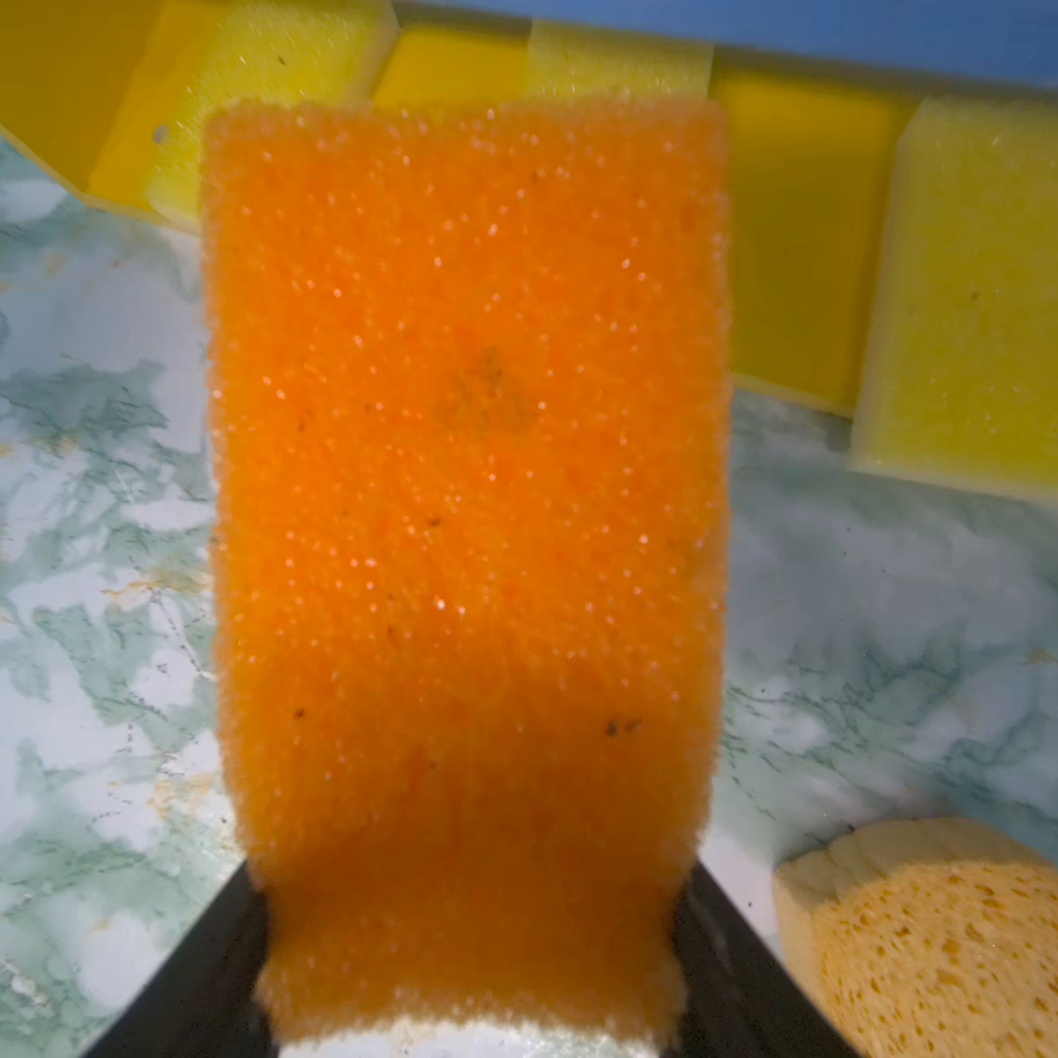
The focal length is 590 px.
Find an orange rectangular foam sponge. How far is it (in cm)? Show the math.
Pixel: (466, 288)
Edges: (215, 577), (725, 567)
Apparent size = √((725 − 215)² + (577 − 567)²) = 510 px
True size ≈ 6.5 cm
Distance from the camera = focal length × true size / apparent size = 590 × 6.5 / 510 = 7.5 cm
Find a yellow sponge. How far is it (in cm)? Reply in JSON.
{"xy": [290, 53], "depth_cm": 24.1}
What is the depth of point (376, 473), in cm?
7.4
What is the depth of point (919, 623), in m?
0.198
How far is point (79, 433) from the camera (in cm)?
27.2
